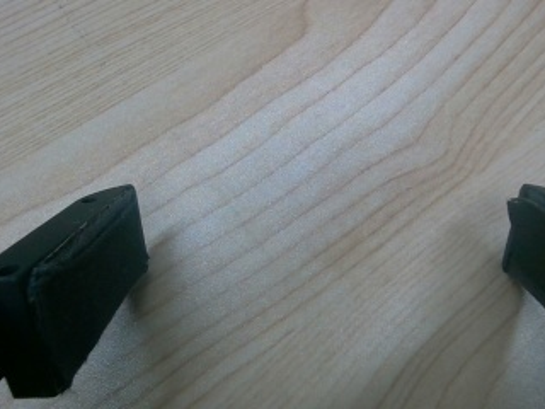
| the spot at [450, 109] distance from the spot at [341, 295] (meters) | 0.068 |
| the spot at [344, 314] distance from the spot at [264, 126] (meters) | 0.059 |
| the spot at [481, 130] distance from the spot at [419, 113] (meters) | 0.019 |
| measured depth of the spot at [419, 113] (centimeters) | 11.2 |
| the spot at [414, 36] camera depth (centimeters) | 12.4 |
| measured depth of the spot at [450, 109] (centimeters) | 11.2 |
